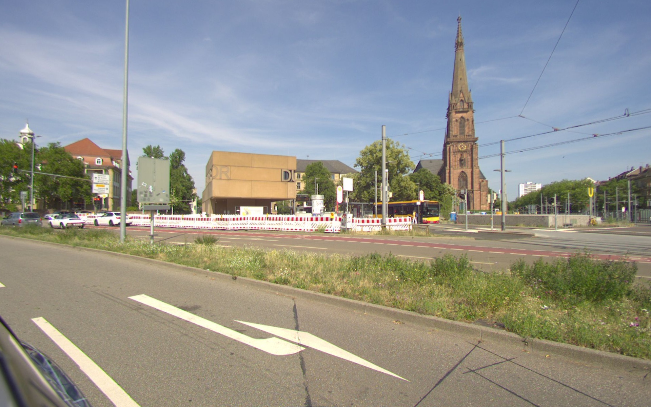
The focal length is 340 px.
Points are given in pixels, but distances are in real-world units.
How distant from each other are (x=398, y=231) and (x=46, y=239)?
773 inches

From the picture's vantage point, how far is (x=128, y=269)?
8408mm

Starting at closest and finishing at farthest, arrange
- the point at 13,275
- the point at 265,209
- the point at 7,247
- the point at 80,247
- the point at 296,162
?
the point at 13,275 < the point at 80,247 < the point at 7,247 < the point at 296,162 < the point at 265,209

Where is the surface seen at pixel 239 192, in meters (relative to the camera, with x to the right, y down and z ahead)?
(-8.58, -1.07, 35.92)

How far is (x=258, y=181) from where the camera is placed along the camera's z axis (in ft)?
121

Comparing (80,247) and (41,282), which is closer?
(41,282)

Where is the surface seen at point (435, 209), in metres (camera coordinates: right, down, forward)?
(14.07, 0.83, 41.22)

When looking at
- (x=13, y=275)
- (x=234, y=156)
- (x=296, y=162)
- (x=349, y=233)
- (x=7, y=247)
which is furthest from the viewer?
(x=296, y=162)

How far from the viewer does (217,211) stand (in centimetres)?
3859

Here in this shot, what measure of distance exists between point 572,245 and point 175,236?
884 inches

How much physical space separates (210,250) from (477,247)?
10.8 meters

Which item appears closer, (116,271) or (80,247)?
(116,271)

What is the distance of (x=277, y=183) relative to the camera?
37.5 m

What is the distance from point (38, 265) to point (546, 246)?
62.9 ft

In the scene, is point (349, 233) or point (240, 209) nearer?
point (349, 233)

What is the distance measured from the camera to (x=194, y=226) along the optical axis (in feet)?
100

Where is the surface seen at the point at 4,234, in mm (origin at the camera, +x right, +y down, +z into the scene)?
(-18554, 1857, 19874)

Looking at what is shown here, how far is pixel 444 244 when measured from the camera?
15917mm

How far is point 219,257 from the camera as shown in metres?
9.49

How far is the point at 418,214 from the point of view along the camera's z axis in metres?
37.5

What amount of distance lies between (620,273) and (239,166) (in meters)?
34.2

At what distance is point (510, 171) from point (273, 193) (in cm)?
2285

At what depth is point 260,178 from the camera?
1449 inches
